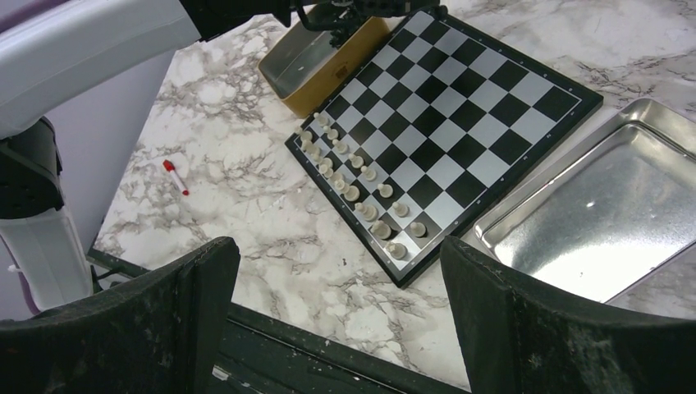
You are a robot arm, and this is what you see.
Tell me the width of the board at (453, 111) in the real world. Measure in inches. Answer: 11.0 in
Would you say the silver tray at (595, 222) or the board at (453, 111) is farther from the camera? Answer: the board
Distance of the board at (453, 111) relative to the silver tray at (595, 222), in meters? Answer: 0.188 m
